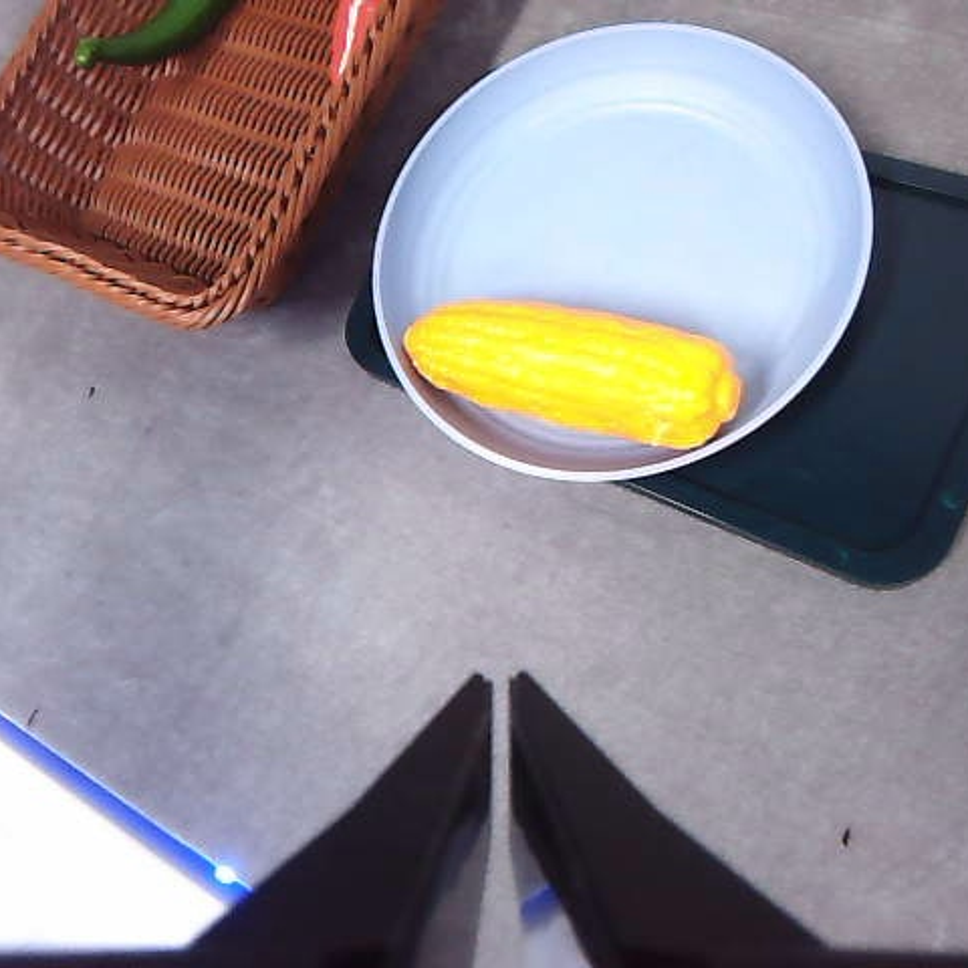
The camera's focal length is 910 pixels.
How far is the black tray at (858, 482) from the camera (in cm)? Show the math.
True size ≈ 16.3 cm
Opposite edges: (774, 545), (943, 173)
Apparent size = √((943 - 774)² + (545 - 173)²) = 409 px
Depth = focal length × true size / apparent size = 910 × 16.3 / 409 = 36.3 cm
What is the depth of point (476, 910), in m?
0.103
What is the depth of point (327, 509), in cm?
40.2
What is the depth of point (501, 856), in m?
0.344
